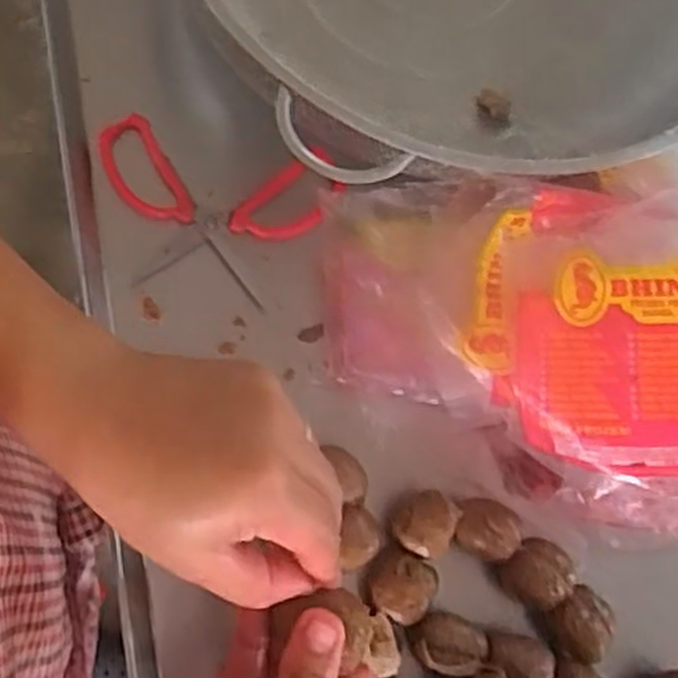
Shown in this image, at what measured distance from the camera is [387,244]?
1.578 ft

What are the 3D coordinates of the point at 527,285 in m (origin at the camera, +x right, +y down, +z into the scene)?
(0.094, -0.030, 0.433)

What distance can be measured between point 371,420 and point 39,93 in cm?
102.2

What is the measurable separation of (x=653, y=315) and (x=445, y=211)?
119 millimetres

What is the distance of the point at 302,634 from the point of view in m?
0.321

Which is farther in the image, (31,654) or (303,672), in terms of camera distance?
(31,654)

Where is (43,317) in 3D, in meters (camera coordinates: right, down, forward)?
(-0.112, -0.008, 0.293)

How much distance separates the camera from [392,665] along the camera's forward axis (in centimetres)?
34.4

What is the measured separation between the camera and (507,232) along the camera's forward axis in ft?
1.439

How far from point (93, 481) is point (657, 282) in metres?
0.300

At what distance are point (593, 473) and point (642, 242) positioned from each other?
12.2 cm

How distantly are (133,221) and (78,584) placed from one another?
225 millimetres

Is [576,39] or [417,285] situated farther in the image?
[576,39]

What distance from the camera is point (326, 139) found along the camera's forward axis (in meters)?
0.443

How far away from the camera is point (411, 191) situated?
471 millimetres

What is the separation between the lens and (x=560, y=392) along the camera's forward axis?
436 millimetres

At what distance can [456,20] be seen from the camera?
1.813ft

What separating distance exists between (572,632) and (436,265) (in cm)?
20.3

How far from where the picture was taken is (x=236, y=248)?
487 millimetres

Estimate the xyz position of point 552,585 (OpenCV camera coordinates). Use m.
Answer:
(0.108, 0.126, 0.468)

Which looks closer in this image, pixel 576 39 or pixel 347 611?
pixel 347 611

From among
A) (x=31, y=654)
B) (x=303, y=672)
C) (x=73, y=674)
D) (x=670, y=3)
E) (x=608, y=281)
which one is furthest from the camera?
(x=670, y=3)

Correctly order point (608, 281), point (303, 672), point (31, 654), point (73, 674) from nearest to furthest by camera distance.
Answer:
1. point (303, 672)
2. point (31, 654)
3. point (608, 281)
4. point (73, 674)
